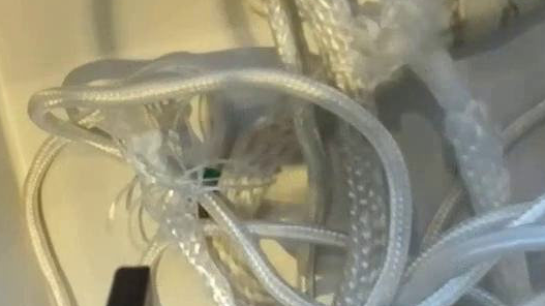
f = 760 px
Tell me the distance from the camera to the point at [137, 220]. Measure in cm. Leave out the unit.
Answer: 31.3
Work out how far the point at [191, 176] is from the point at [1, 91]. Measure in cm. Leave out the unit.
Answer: 10.8
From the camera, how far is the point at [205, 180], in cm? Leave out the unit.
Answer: 25.7
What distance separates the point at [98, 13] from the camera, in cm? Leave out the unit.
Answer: 30.0
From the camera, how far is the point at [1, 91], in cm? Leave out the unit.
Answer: 31.3
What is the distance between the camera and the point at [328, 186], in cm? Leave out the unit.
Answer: 25.5
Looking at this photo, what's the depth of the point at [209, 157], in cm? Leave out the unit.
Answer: 25.9
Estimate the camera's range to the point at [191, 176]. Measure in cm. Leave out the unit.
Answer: 25.6
